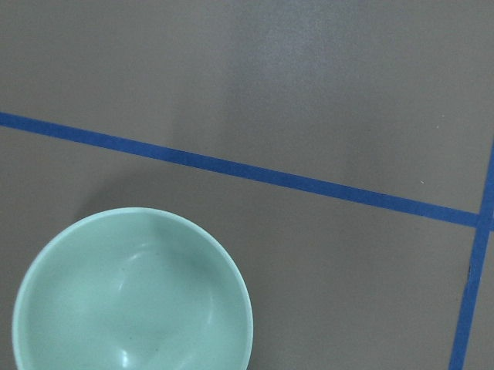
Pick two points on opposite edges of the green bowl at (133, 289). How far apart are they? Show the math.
True span ~ 12.7 cm
Opposite edges: (20, 289), (245, 289)
Span in the image = 245 - 20 = 225 px
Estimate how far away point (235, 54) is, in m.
0.260
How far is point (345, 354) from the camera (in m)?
0.249
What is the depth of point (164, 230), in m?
0.218
